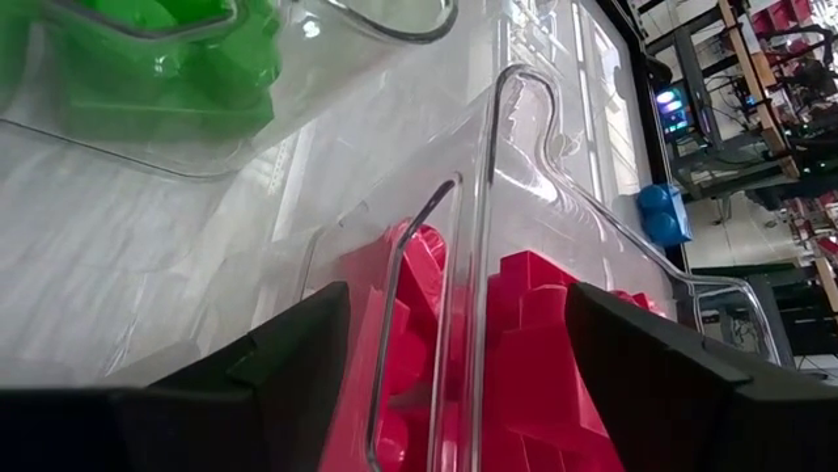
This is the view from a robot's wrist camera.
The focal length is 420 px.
[request] Distance the end effector must still advance to draw level with the small blue plastic toy brick in centimeters? Use a full sentence.
[reply] Along where the gripper points, the separation between its tips and the small blue plastic toy brick is 34.0 centimetres.
[request] What's the lateral misalignment of the small blue plastic toy brick relative to the jaws in centimeters? Use a full sentence.
[reply] The left/right gap between the gripper fingers and the small blue plastic toy brick measures 26.3 centimetres right.
